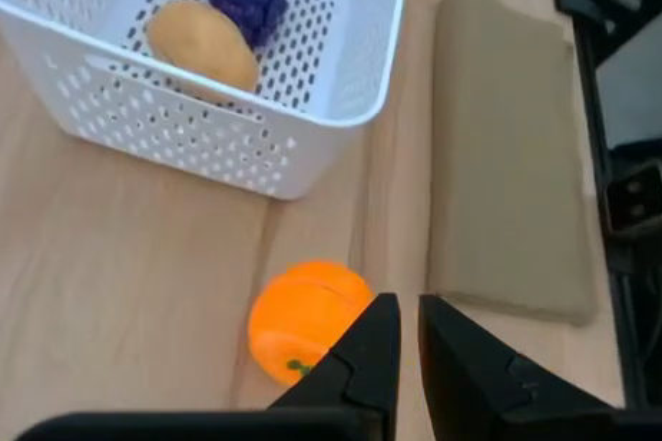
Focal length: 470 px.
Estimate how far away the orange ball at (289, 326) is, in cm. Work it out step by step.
Actual size ≈ 5.3 cm
Endpoints: (258, 361), (344, 266)
Apparent size = √((344 - 258)² + (361 - 266)²) = 128 px
Depth = focal length × actual size / apparent size = 470 × 5.3 / 128 = 19.5 cm
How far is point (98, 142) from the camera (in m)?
0.22
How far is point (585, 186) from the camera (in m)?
0.34
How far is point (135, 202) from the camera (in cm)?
22.1
